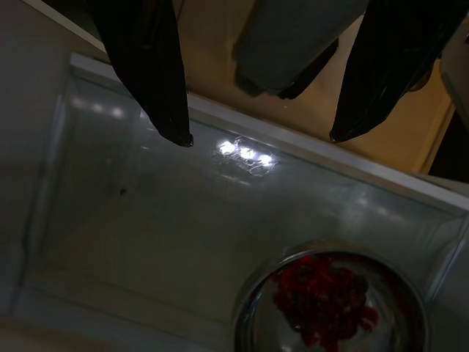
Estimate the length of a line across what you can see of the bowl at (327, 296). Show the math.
Actual size: about 16.1 cm
Opposite edges: (238, 296), (419, 296)
Size in the image = 419 - 238 = 181 px
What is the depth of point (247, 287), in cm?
27.1
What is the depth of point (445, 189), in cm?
30.6
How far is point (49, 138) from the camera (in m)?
0.299
